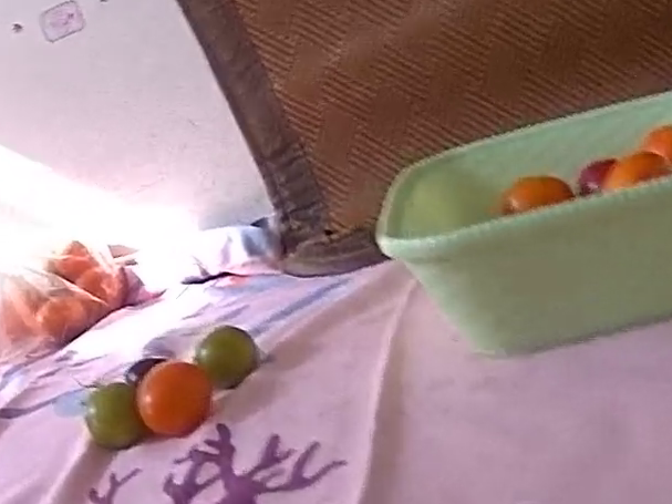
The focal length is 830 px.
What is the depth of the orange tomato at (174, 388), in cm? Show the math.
Actual size ≈ 3.1 cm
Opposite edges: (174, 361), (174, 435)
Size in pixels = 435 - 361 = 74 px
Depth = focal length · actual size / size in pixels = 830 · 3.1 / 74 = 34.8 cm
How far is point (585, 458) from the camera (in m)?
0.230
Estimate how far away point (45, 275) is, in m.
0.553
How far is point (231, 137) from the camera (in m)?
0.569
